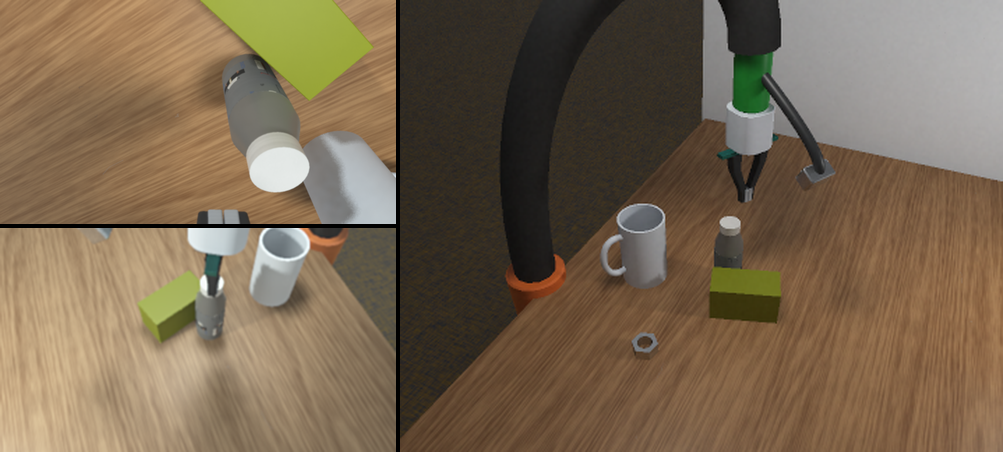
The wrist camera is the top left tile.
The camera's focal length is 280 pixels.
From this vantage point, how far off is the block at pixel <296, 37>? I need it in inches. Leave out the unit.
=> 6.8
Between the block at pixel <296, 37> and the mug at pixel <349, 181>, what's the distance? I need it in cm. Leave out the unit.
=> 12.6
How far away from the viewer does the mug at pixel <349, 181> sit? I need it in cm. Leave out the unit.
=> 22.3
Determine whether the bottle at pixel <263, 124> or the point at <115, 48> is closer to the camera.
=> bottle at pixel <263, 124>
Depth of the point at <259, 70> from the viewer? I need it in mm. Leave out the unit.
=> 206
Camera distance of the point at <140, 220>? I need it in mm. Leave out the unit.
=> 343
